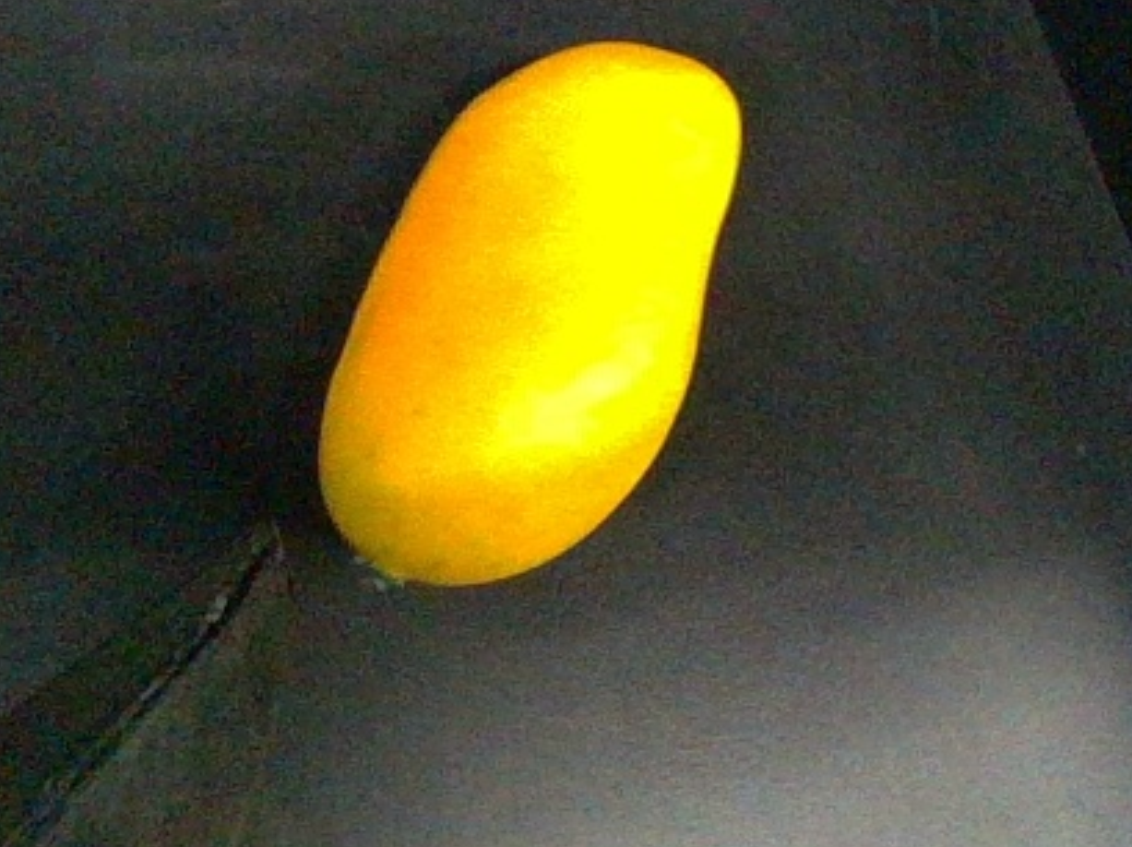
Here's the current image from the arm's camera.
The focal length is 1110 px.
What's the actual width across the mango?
about 57 mm
